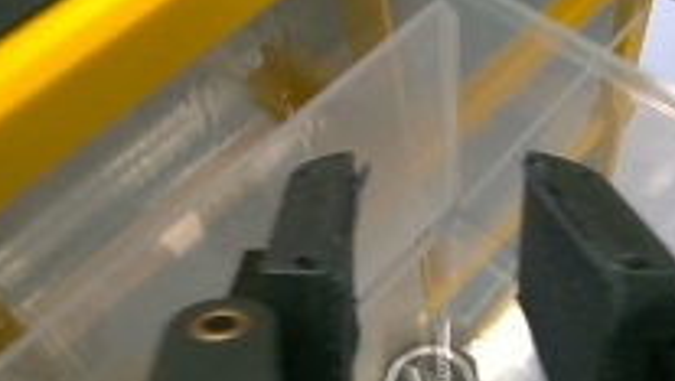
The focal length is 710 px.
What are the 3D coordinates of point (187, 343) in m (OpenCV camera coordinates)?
(-0.014, 0.015, 0.069)

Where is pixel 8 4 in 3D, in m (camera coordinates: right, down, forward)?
(-0.052, -0.029, 0.112)

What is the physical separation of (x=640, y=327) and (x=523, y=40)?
0.225ft

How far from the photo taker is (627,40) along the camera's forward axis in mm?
275

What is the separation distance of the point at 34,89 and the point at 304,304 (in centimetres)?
5.5

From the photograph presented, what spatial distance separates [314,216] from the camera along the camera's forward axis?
89 millimetres

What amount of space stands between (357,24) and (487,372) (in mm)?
261

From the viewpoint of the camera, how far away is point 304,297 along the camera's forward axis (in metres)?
0.077

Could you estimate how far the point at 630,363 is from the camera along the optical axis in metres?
0.073

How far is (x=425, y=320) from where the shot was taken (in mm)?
286

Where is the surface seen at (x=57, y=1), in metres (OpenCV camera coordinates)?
(-0.044, -0.030, 0.111)

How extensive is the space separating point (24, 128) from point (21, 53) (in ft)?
0.037

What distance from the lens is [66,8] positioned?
0.110 meters

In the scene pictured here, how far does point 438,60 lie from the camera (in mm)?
143

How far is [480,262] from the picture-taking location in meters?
0.289

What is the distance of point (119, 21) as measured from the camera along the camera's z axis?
0.109 meters
